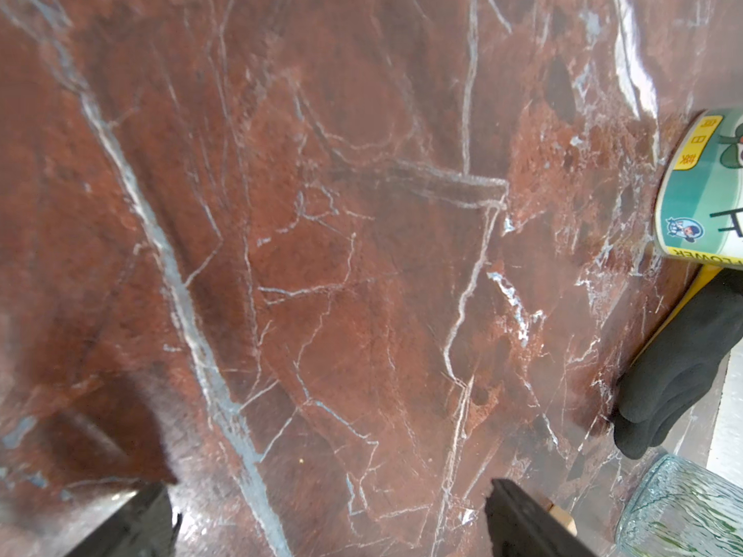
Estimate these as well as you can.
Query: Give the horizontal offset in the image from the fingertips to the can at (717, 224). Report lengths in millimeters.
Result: right: 206
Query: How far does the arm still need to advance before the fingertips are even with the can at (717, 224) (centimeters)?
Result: 11.8
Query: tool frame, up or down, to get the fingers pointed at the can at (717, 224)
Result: up
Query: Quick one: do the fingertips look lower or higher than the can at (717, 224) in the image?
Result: lower
